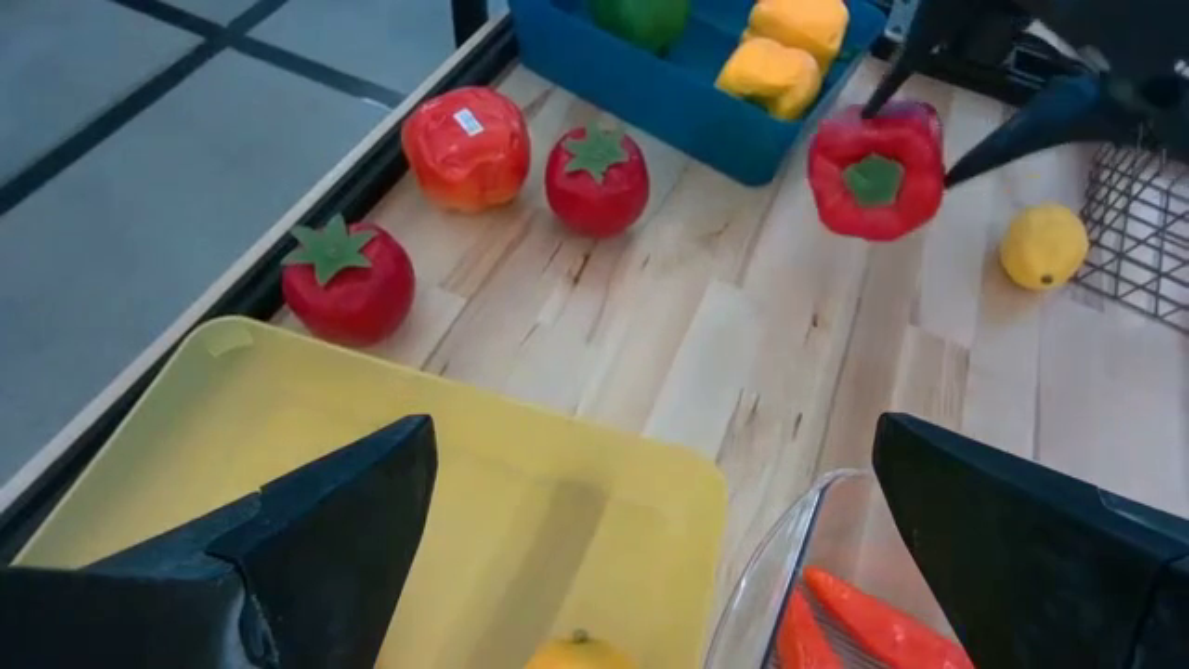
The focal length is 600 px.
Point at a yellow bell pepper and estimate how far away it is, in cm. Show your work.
Pixel: (770, 75)
Edges: (733, 54), (814, 96)
Span in the image = √((814 - 733)² + (96 - 54)²) = 91 px
True span ≈ 6.4 cm
Distance from the camera = focal length × true span / span in the image = 600 × 6.4 / 91 = 42.2 cm
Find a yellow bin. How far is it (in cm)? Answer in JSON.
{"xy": [580, 508], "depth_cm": 31.6}
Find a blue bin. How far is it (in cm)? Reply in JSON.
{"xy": [658, 91], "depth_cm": 42.8}
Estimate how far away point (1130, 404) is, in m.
0.384
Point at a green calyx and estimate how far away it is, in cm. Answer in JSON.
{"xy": [327, 249], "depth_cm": 30.8}
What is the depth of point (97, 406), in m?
0.308
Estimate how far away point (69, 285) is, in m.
1.289
